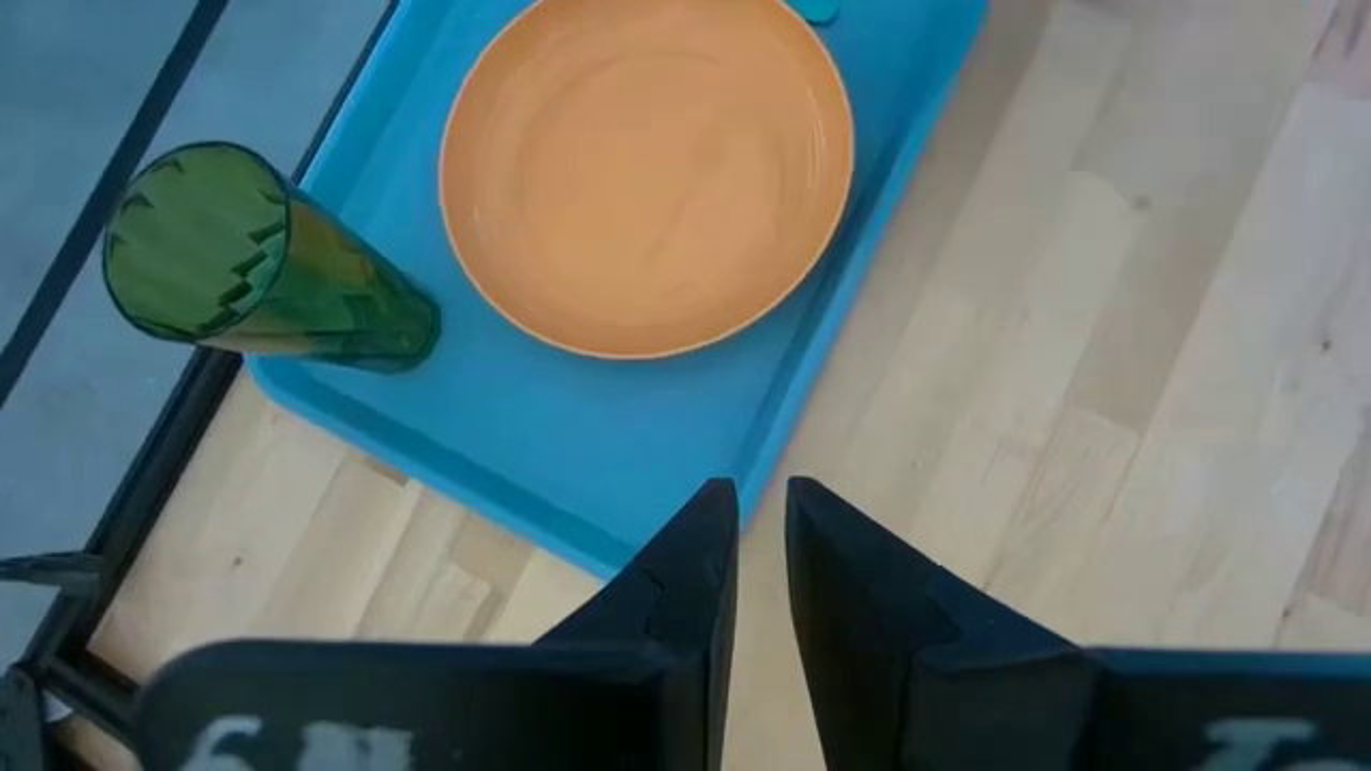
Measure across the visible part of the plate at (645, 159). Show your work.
Physical size ≈ 24.6 cm
Edge pixels: (440, 179), (849, 179)
Apparent size = 849 − 440 = 409 px
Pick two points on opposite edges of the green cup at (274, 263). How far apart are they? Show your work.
Physical size ≈ 7.9 cm
Edge pixels: (260, 352), (288, 181)
Apparent size = √((288 − 260)² + (352 − 181)²) = 173 px
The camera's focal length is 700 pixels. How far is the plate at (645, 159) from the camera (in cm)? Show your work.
Depth = focal length × physical size ÷ apparent size = 700 × 24.6 ÷ 409 = 42.1 cm
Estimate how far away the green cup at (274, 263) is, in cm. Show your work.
Depth = focal length × physical size ÷ apparent size = 700 × 7.9 ÷ 173 = 32.0 cm
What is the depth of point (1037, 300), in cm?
39.8
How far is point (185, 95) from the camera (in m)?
1.58
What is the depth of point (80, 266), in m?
1.55
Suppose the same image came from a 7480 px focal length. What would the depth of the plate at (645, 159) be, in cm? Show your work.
Depth = focal length × physical size ÷ apparent size = 7480 × 24.6 ÷ 409 = 449.9 cm
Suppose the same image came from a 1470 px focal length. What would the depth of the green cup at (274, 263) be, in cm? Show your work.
Depth = focal length × physical size ÷ apparent size = 1470 × 7.9 ÷ 173 = 67.1 cm
